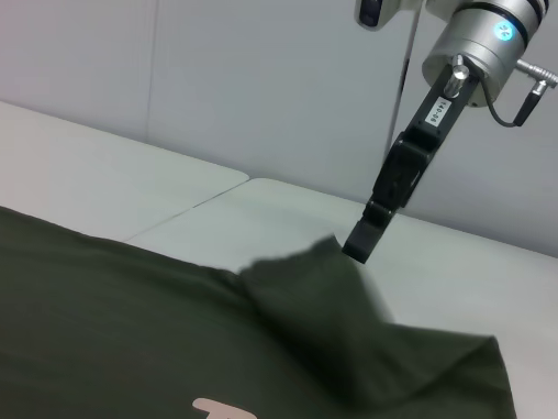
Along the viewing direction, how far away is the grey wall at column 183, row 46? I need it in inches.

38.6 inches

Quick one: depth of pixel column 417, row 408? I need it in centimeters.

49.6 centimeters

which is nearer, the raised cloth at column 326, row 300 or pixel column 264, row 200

the raised cloth at column 326, row 300

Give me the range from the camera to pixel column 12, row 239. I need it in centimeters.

65.3 centimeters

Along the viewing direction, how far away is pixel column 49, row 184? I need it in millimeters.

816 millimeters

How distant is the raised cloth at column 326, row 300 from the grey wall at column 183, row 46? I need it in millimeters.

519 millimeters

